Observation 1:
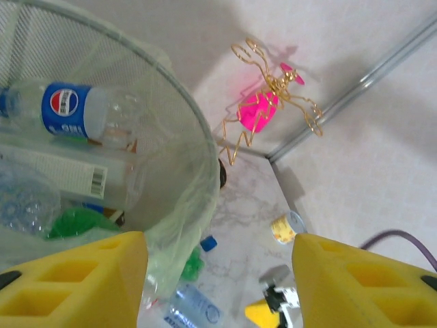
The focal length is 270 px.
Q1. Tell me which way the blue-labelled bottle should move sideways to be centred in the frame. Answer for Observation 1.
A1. Right

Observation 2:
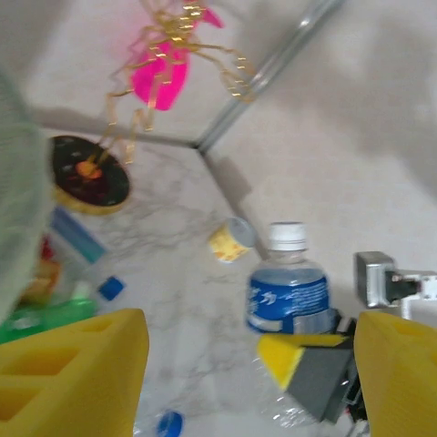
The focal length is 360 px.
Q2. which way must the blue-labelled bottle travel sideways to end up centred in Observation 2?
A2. Left

